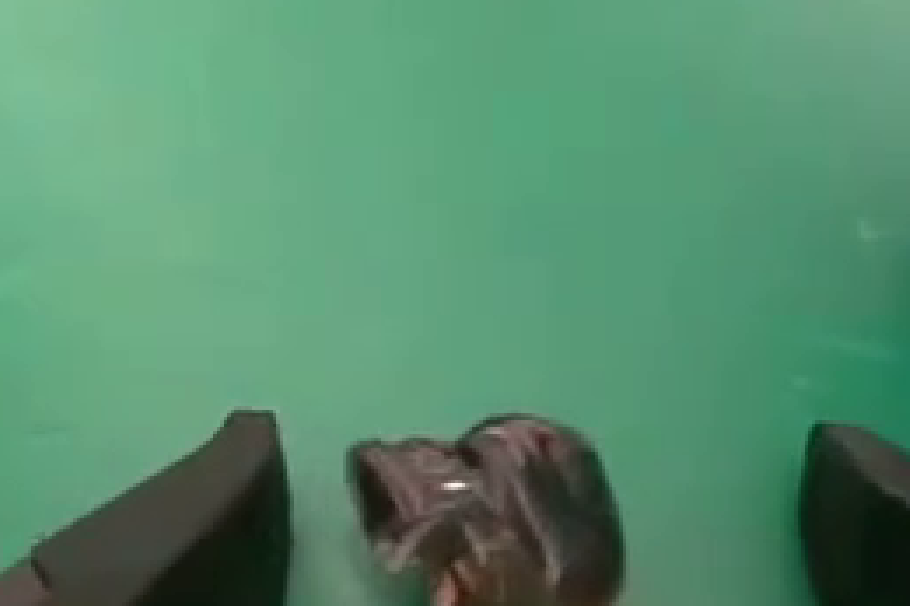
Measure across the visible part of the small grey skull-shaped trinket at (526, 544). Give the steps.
Real size ≈ 2.1 cm
Edges: (388, 572), (622, 526)
Size in the image = sqrt((622 - 388)^2 + (572 - 526)^2) = 238 px
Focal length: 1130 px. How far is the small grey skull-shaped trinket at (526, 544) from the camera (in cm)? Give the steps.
Depth = focal length * real size / size in the image = 1130 * 2.1 / 238 = 10.0 cm
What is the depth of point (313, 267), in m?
0.123
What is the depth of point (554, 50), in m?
0.143
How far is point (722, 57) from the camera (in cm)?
14.2
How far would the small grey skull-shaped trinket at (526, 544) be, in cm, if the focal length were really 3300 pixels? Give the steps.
Depth = focal length * real size / size in the image = 3300 * 2.1 / 238 = 29.1 cm
